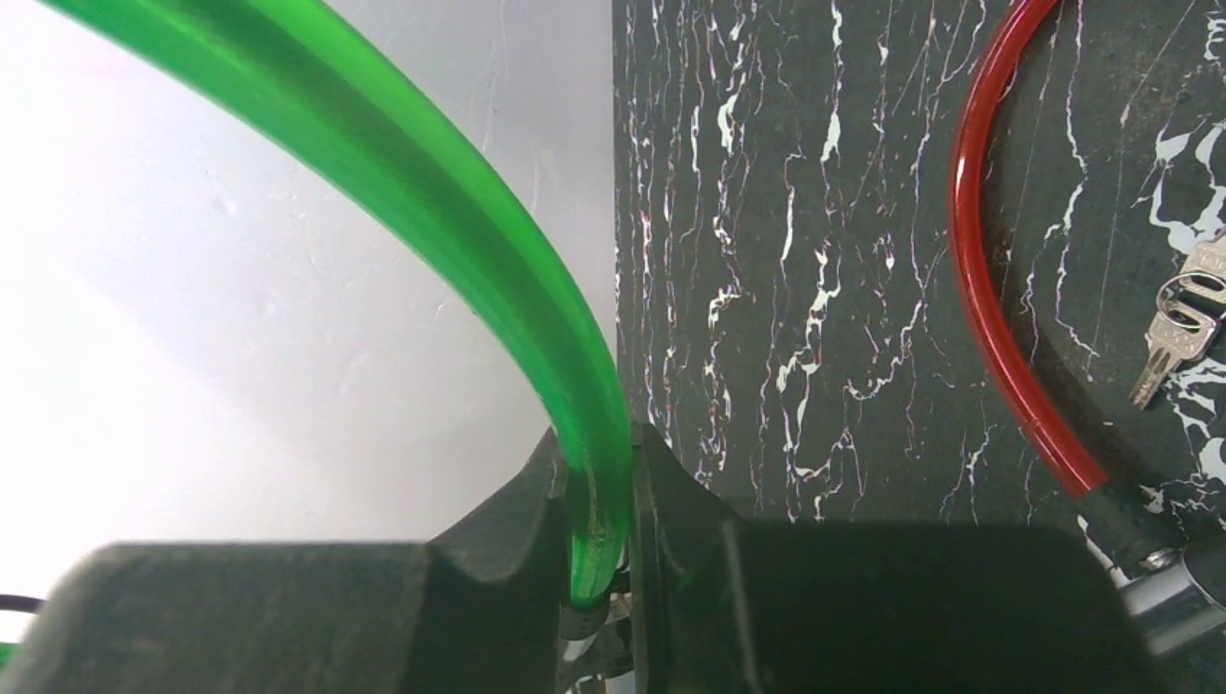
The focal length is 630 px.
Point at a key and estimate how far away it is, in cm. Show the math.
Position in the image: (1181, 331)
Edges: (1143, 407), (1193, 308)
Size in the image = sqrt((1193 - 1143)^2 + (407 - 308)^2) = 111 px
Physical size ≈ 3.8 cm
Depth = focal length * physical size / size in the image = 630 * 3.8 / 111 = 21.6 cm
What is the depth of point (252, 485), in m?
0.753
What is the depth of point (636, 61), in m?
0.612
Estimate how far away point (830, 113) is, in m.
0.357
